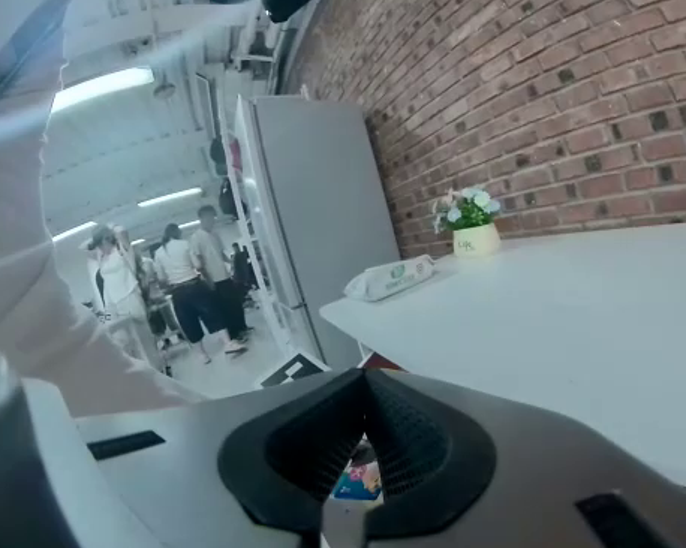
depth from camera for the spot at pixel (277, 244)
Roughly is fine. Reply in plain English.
The depth of the spot at pixel (277, 244) is 798 millimetres.
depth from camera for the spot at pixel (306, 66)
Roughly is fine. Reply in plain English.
The depth of the spot at pixel (306, 66) is 1297 millimetres.
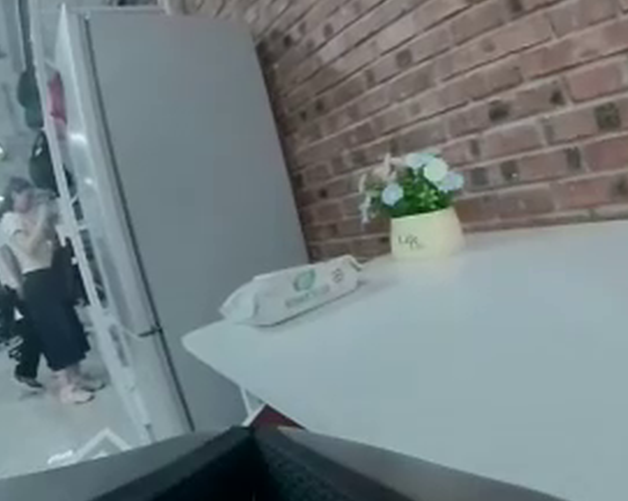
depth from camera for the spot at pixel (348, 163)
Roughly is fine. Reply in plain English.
The depth of the spot at pixel (348, 163) is 921 millimetres.
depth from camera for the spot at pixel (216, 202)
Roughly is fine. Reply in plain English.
The depth of the spot at pixel (216, 202) is 864 millimetres.
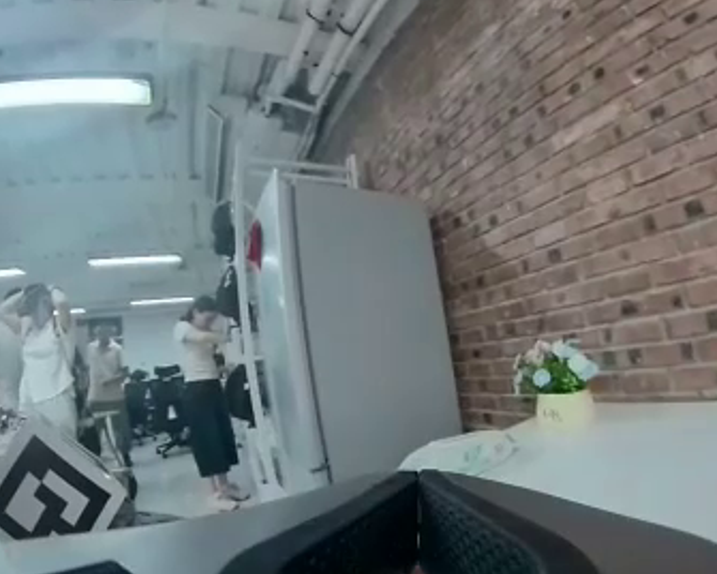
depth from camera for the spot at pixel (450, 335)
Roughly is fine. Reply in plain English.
The depth of the spot at pixel (450, 335) is 1138 millimetres.
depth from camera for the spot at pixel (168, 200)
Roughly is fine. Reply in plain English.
The depth of the spot at pixel (168, 200) is 3205 millimetres.
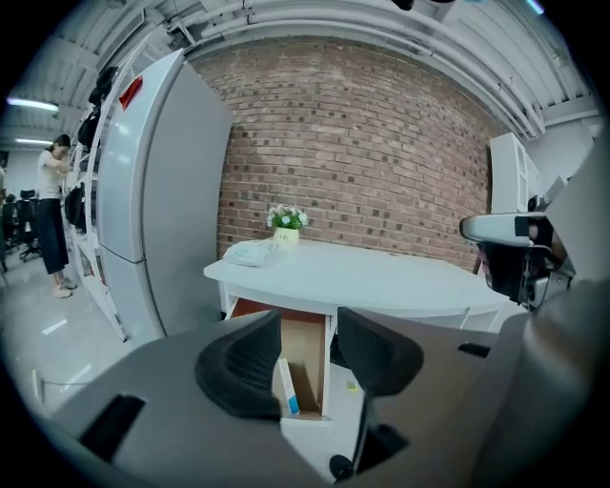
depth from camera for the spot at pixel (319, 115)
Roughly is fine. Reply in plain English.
The depth of the spot at pixel (319, 115) is 720 millimetres.
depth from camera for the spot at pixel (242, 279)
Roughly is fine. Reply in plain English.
The depth of the spot at pixel (242, 279) is 304 millimetres.
